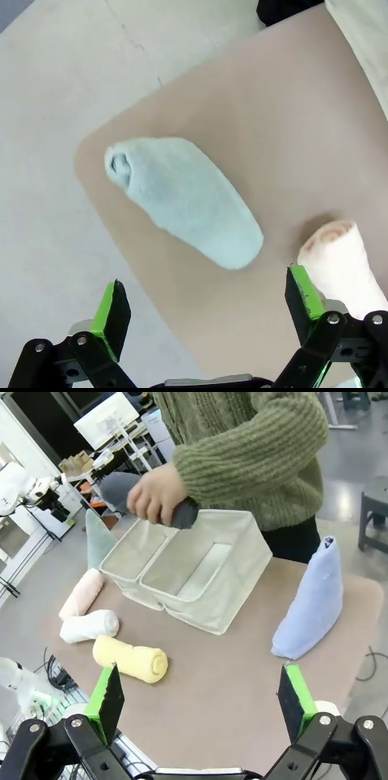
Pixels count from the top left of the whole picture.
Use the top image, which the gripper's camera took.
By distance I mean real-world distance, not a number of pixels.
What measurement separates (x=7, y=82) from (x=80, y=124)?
1.604 ft

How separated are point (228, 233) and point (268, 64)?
8.60 inches

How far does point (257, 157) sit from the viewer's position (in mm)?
369

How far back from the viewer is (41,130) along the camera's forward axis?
1231 millimetres

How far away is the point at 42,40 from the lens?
1.137m

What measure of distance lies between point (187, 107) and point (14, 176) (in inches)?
51.14

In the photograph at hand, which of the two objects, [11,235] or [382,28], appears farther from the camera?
[11,235]

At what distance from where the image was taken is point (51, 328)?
1512 millimetres

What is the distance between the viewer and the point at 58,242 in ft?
4.491

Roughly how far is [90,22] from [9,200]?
0.980 metres

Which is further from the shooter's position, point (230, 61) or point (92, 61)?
point (92, 61)

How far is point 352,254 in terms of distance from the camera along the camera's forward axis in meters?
0.299

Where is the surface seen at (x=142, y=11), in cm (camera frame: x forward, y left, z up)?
(111.6, 21.1, 81.1)

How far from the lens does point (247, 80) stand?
0.349 meters

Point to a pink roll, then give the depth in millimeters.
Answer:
(337, 259), 302 millimeters

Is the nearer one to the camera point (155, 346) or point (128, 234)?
point (128, 234)

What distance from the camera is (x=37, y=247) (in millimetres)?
1386

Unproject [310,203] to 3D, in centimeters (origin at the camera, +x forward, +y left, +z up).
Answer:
(38.2, -16.0, -1.2)

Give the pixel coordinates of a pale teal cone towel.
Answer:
(184,199)
